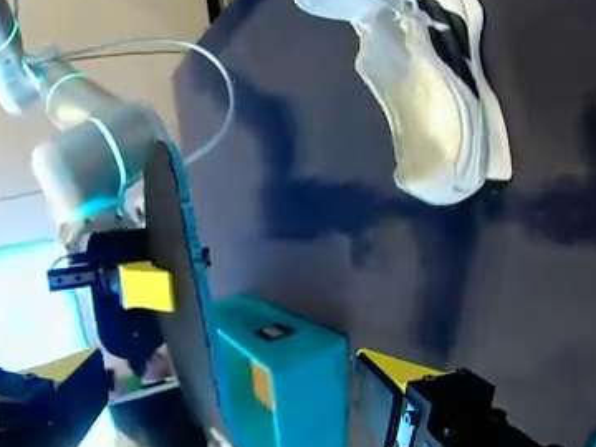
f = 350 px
What depth does the camera see point (65, 307) at? Tell me briefly. Roughly 4.0 ft from the viewpoint.
What depth does the camera see point (73, 341) at? Tell me briefly. Roughly 4.0 ft from the viewpoint.
What depth does the camera see point (211, 7) at? Tell me briefly. Roughly 6.9 ft from the viewpoint.
What depth does the camera see point (15, 134) at? Tell me briefly. Roughly 5.0 ft from the viewpoint.
What depth does the camera see point (313, 386) at? Tell me briefly. Roughly 1.6 ft from the viewpoint.
